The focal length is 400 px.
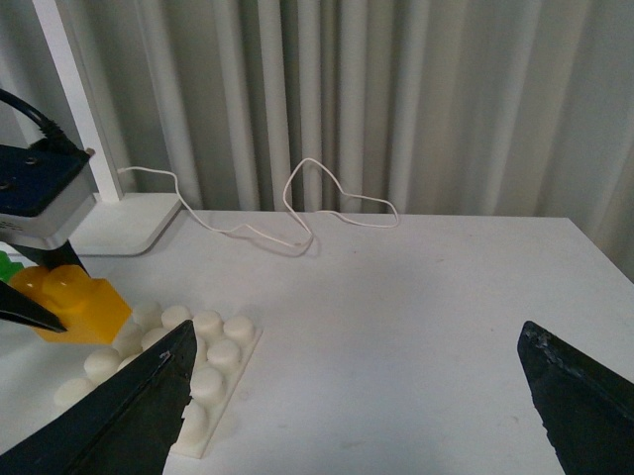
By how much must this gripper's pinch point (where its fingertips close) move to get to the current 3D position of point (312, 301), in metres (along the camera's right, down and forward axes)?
(-0.013, 0.040, 0.315)

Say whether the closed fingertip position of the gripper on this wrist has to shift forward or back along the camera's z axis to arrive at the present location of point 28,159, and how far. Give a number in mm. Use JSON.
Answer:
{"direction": "forward", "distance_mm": 113}

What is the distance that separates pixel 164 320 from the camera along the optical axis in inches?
14.14

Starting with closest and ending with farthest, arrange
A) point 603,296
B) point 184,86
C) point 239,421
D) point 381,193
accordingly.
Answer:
point 239,421 < point 603,296 < point 184,86 < point 381,193

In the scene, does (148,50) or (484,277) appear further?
(148,50)

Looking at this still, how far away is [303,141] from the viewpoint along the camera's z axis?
556mm

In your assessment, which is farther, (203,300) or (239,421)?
(203,300)

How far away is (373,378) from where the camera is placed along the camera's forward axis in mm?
329

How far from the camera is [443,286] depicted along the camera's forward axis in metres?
0.433

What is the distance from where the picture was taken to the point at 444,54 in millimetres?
511

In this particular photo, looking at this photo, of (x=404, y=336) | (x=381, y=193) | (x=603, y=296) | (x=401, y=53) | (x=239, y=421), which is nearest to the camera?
(x=239, y=421)

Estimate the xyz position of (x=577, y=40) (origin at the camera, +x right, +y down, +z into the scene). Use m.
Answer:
(0.336, -0.262, 0.505)

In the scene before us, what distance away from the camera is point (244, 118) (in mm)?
561

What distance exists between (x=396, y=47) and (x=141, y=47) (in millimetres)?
350

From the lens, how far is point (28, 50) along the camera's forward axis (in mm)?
549

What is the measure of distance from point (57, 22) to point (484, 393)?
0.595 m

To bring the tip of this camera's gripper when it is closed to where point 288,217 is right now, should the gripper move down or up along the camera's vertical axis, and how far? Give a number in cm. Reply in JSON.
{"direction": "up", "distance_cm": 5.9}

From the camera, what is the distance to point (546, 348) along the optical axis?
0.088 metres

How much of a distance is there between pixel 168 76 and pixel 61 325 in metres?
0.394

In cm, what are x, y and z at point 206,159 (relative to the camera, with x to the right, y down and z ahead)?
(-17.4, -13.0, 62.0)

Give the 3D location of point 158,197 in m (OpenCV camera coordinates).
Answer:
(-0.244, -0.069, 0.601)

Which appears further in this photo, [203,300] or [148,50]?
[148,50]

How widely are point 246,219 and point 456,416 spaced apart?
1.257 feet

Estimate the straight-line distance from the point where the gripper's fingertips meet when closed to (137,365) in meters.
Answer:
0.049

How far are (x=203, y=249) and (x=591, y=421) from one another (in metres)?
0.473

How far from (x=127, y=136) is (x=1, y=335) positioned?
0.339m

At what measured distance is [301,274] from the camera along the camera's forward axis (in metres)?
0.455
